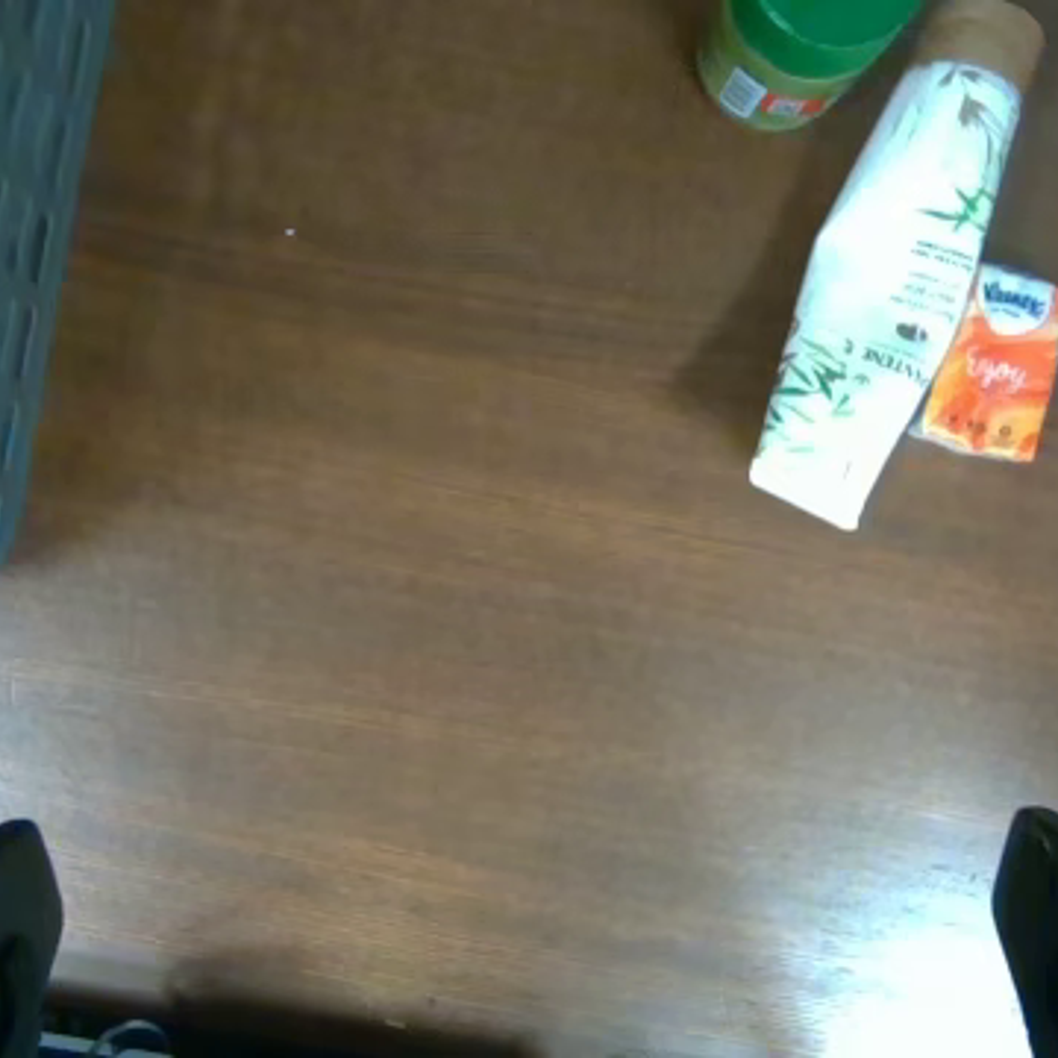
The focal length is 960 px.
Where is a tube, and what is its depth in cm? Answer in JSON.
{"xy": [894, 263], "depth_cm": 38.8}
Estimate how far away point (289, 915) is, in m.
0.42
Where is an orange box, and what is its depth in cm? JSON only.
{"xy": [985, 407], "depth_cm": 40.0}
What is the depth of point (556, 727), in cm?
42.5
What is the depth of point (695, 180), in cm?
41.6
